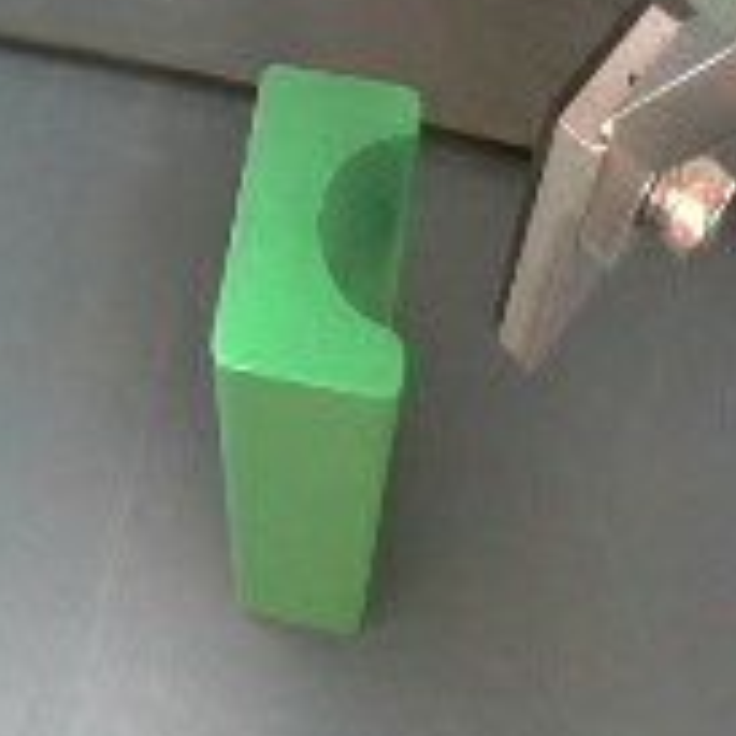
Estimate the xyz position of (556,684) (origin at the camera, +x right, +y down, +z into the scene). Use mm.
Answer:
(50, 64, 239)

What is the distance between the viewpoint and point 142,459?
25.3cm

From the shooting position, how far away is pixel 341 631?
238 millimetres

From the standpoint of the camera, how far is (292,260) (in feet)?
0.534

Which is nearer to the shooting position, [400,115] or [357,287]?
[400,115]

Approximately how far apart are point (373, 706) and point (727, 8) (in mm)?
175

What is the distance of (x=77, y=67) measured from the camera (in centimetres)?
31.1

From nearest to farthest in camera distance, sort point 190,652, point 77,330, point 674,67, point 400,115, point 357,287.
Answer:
point 674,67 < point 400,115 < point 357,287 < point 190,652 < point 77,330

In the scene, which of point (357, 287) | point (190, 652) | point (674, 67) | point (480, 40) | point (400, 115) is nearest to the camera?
point (674, 67)

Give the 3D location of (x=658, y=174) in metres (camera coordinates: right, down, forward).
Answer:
(0.034, -0.017, 0.101)

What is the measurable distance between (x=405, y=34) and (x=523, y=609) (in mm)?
152

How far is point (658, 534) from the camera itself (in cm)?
25.9

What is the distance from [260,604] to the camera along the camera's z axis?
0.757 ft

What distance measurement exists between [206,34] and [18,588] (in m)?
0.159

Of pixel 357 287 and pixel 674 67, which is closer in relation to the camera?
pixel 674 67

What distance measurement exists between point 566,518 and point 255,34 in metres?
0.165

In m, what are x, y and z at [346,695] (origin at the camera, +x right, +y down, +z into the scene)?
(-0.006, 0.066, 0.232)

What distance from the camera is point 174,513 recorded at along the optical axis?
9.73 inches

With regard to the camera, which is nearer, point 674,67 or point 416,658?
point 674,67

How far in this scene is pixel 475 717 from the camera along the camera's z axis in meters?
0.234

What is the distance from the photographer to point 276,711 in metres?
0.229

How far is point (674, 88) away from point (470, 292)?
192 millimetres

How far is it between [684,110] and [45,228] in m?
0.238
